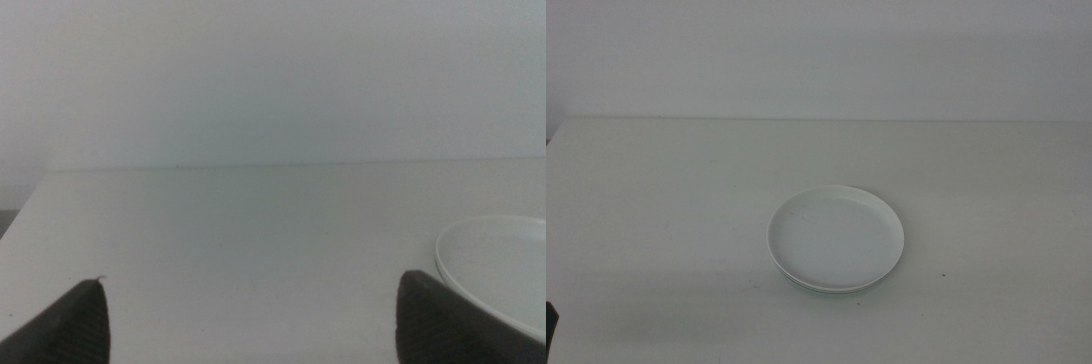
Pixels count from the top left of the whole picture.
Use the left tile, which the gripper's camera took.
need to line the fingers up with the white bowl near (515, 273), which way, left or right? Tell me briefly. Right for the white bowl near (515, 273).
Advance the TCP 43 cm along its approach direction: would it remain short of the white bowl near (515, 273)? No
